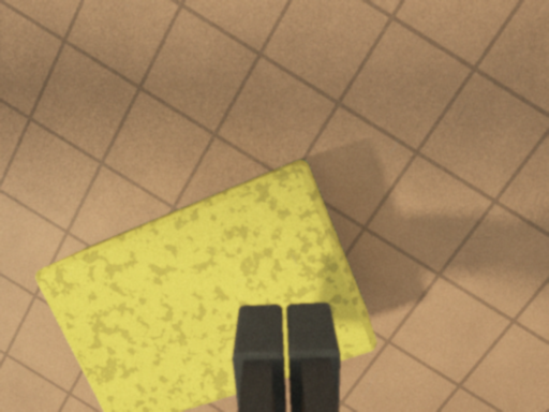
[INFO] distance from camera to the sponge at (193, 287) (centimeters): 11.7
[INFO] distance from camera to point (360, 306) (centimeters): 11.4
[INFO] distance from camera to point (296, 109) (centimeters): 13.4
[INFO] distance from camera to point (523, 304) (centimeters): 13.7
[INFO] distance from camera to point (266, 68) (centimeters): 13.2
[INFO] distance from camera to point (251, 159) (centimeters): 13.8
